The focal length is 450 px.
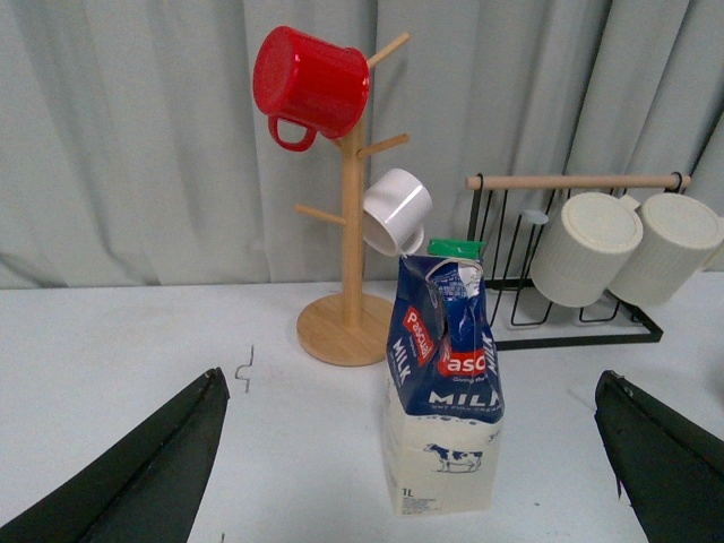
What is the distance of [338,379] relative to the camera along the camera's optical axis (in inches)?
18.00

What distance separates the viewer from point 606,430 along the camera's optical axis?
0.315 ft

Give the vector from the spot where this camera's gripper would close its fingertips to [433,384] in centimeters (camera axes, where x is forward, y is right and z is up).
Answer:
(16.0, 3.2, -4.0)

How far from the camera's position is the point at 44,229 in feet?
1.708

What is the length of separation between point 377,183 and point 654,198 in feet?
0.905

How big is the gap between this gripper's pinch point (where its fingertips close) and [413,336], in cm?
18.7

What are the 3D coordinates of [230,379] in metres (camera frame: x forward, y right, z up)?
(0.455, -0.133, -0.102)

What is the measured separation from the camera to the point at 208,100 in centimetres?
45.3

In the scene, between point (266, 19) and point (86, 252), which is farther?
point (86, 252)

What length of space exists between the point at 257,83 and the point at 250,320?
0.277 meters

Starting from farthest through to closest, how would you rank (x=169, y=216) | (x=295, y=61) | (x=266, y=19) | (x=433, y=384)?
(x=169, y=216) > (x=266, y=19) > (x=295, y=61) > (x=433, y=384)

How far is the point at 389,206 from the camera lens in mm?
453

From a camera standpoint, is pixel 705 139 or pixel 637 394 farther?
pixel 705 139

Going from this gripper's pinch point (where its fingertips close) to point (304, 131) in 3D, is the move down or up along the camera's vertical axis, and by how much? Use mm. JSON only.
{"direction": "up", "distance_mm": 155}

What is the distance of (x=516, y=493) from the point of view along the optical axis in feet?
1.160

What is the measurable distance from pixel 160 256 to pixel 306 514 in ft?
1.194

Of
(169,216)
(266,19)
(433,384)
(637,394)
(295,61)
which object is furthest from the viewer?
(169,216)

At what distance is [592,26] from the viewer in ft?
1.506

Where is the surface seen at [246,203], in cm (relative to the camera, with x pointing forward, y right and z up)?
(52.4, -13.5, 8.8)

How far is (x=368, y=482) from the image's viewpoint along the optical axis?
0.360 meters

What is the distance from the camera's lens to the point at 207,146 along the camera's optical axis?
47.9 cm

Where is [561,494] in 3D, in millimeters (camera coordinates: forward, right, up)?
(353, 157, -170)

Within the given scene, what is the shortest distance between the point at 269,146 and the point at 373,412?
291 millimetres

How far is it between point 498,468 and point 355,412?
133 mm

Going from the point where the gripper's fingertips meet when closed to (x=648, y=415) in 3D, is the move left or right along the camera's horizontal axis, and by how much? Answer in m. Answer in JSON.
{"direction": "right", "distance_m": 0.044}

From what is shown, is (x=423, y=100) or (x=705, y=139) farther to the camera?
(x=705, y=139)

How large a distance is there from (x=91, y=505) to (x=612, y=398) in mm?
96
